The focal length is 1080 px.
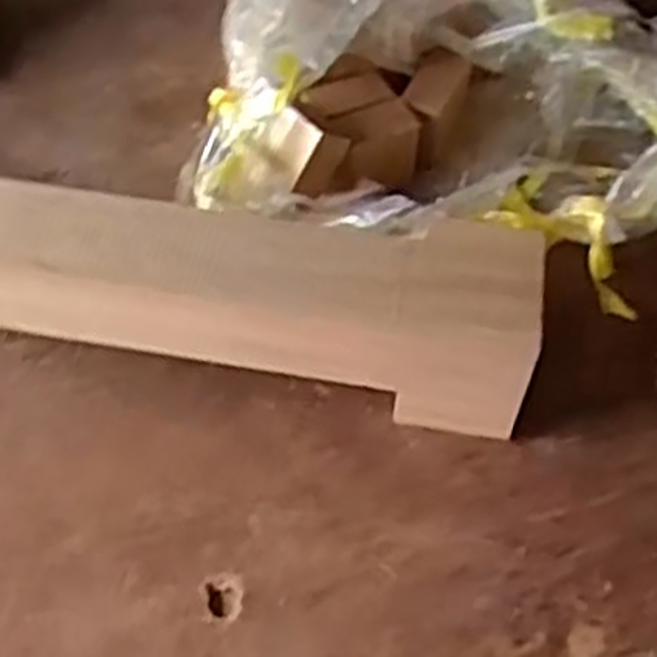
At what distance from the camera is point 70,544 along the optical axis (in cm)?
61.5

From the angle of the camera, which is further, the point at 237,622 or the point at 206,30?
the point at 206,30

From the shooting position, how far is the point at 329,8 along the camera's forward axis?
72.8cm

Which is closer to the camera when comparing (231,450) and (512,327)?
(512,327)

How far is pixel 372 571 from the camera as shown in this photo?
0.620 metres

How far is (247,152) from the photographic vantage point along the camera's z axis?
2.404 feet

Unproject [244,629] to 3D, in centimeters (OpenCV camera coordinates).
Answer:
(-4.6, 16.1, 58.7)

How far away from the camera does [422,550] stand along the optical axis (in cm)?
62.4

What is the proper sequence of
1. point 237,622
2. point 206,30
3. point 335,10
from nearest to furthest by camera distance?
point 237,622
point 335,10
point 206,30

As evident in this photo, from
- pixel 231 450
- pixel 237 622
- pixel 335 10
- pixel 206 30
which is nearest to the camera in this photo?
pixel 237 622

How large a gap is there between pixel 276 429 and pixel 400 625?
0.136 m

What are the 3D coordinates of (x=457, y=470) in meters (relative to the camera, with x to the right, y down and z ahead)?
(0.076, 0.083, 0.652)

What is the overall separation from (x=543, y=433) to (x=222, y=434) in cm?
19.4

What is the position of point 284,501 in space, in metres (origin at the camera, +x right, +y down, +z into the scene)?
(-0.026, 0.101, 0.639)

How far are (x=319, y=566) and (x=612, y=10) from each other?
15.42 inches

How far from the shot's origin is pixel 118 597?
59.5cm

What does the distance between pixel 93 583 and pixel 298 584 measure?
0.113 m

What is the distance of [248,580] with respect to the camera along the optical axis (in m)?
0.604

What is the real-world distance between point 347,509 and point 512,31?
332mm

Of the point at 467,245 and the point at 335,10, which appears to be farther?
the point at 335,10

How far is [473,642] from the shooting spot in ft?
1.961

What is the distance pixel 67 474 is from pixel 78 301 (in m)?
0.105

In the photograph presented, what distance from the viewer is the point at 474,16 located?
742 millimetres
